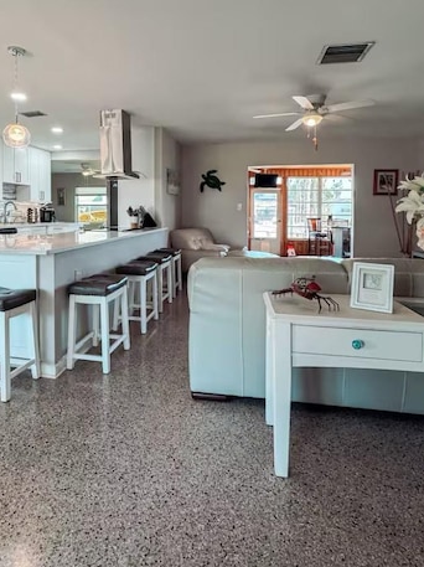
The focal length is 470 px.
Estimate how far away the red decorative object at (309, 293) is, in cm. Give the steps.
Opposite edges: (274, 290), (336, 310)
Actual size: about 30.0 cm
Size in pixels = sqrt((336 - 274)^2 + (310 - 290)^2) = 65 px
Depth = focal length * actual size / size in pixels = 470 * 30.0 / 65 = 216.9 cm
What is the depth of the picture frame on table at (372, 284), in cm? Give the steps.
Opposite edges: (372, 262), (372, 311)
Actual size: about 20.3 cm
Size in pixels = 311 - 262 = 49 px
Depth = focal length * actual size / size in pixels = 470 * 20.3 / 49 = 194.7 cm
